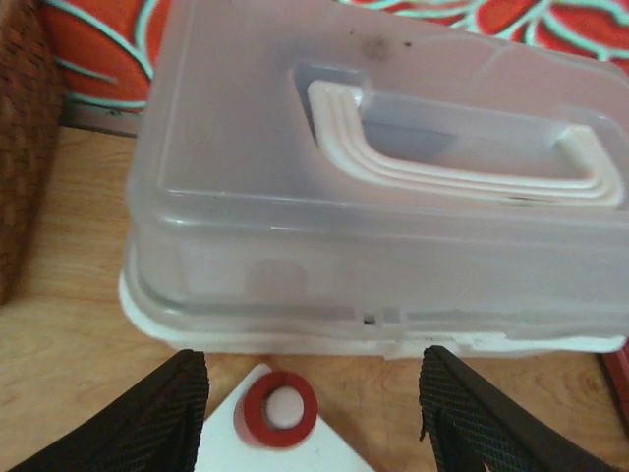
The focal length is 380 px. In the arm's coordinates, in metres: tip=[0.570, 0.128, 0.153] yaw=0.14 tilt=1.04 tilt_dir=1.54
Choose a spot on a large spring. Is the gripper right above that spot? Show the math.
Large spring: pixel (251, 413)
Where the gripper would land: (271, 400)
Error right in the image ≈ -0.007 m
Error up in the image ≈ -0.005 m
Image right, in the arm's axes = (cos(yaw), sin(yaw)) = (cos(0.14), sin(0.14)) = (0.990, 0.140)
Image up, in the arm's axes = (-sin(yaw), cos(yaw)) = (-0.140, 0.990)
Move = error right * image right + error up * image up = -0.007 * (0.990, 0.140) + (-0.005) * (-0.140, 0.990) = (-0.006, -0.006) m
Target = tip + move = (0.570, 0.128) + (-0.006, -0.006) = (0.564, 0.122) m
Distance to move = sqrt((-0.006)^2 + (-0.006)^2) = 0.008 m
Lined up (within 0.02 m)? 0.008 < 0.02, so yes
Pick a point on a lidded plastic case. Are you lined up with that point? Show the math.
Lidded plastic case: pixel (373, 226)
Where the gripper would land: (271, 400)
Error right in the image ≈ 0.018 m
Error up in the image ≈ 0.041 m
Image right, in the arm's axes = (cos(yaw), sin(yaw)) = (cos(0.14), sin(0.14)) = (0.990, 0.140)
Image up, in the arm's axes = (-sin(yaw), cos(yaw)) = (-0.140, 0.990)
Move = error right * image right + error up * image up = 0.018 * (0.990, 0.140) + 0.041 * (-0.140, 0.990) = (0.012, 0.043) m
Target = tip + move = (0.570, 0.128) + (0.012, 0.043) = (0.582, 0.171) m
Distance to move = sqrt(0.012^2 + 0.043^2) = 0.045 m
Lined up (within 0.02 m)? 0.045 >= 0.02, so no
